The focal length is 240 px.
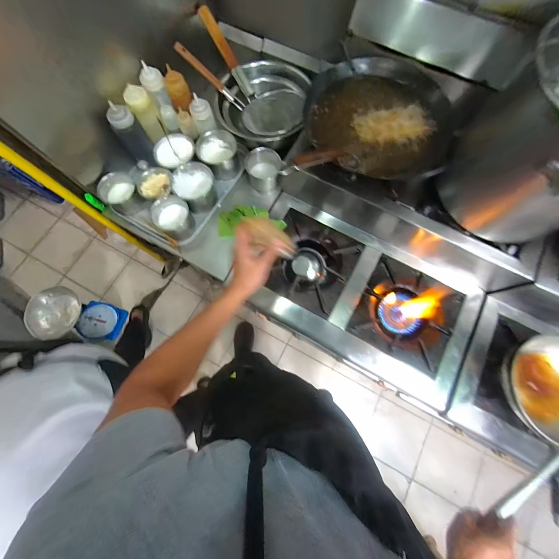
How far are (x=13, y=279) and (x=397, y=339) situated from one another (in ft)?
7.16

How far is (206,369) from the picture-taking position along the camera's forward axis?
1.34 m

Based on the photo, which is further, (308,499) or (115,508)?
(308,499)

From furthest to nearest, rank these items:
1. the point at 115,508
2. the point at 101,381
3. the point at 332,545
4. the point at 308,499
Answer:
the point at 101,381, the point at 308,499, the point at 332,545, the point at 115,508

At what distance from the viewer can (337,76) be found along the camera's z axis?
0.69 metres

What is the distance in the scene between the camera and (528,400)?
2.260 ft

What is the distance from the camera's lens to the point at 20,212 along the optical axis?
1660 millimetres

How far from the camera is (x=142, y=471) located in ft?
0.54

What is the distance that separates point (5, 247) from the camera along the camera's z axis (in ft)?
5.19

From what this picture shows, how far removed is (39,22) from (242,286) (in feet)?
2.51

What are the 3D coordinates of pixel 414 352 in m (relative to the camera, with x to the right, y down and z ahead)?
(0.413, 0.223, 0.741)

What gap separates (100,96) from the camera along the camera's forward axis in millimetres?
717

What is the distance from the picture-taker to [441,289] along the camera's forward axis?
2.518ft

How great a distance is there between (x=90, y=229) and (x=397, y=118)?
1.91 m

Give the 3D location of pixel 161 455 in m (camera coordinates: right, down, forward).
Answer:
(-0.092, 0.138, 0.189)

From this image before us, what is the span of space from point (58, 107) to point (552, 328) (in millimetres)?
1537

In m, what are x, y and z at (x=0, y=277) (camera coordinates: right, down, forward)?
(-1.724, -0.010, 1.492)

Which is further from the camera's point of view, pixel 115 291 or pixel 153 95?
pixel 115 291

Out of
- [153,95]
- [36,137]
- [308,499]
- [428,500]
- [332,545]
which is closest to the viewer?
[332,545]

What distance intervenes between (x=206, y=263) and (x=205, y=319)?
474 mm

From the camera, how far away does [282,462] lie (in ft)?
0.71

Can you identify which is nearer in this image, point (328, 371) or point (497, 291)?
point (497, 291)

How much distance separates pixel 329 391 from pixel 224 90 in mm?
1509
